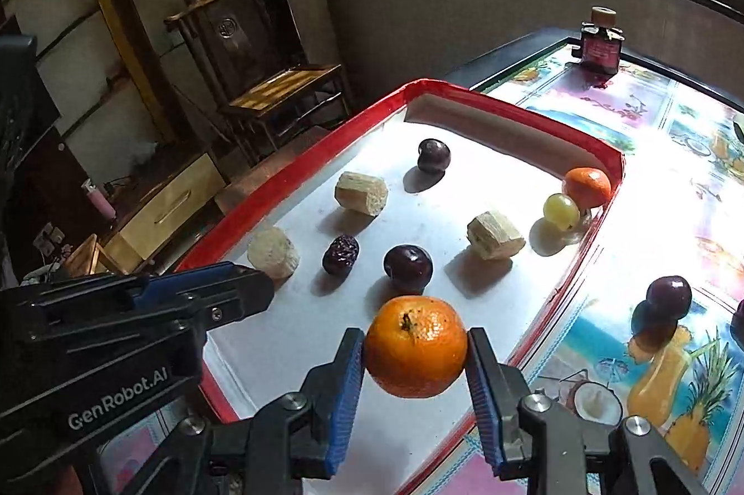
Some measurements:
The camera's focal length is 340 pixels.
If the mandarin seen at (415, 344) is nudged a bit to the right in the camera view, does the horizontal gap between it and the green grape seen at (560, 209) shrink?
yes
Measuring in pixels up from the bottom edge of the photo, is the mandarin seen at (415, 344) at a lesser height than the green grape seen at (560, 209)?
yes
In the camera's view, which way would the green grape seen at (560, 209) need to slide to line up with the mandarin seen at (415, 344): left or right?
left
